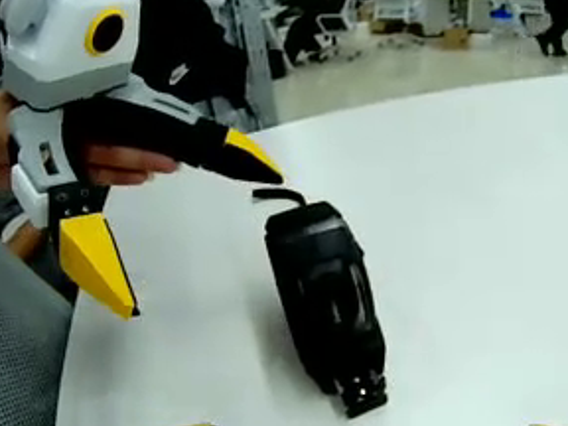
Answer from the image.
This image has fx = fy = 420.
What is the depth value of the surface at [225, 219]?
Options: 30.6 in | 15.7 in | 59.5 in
15.7 in
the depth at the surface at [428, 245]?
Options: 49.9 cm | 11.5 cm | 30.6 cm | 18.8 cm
30.6 cm
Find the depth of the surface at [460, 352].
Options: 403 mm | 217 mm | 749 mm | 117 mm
217 mm
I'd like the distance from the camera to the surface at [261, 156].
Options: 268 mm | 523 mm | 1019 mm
268 mm
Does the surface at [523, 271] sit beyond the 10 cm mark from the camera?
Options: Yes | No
Yes
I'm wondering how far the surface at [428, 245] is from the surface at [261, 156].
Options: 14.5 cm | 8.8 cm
14.5 cm
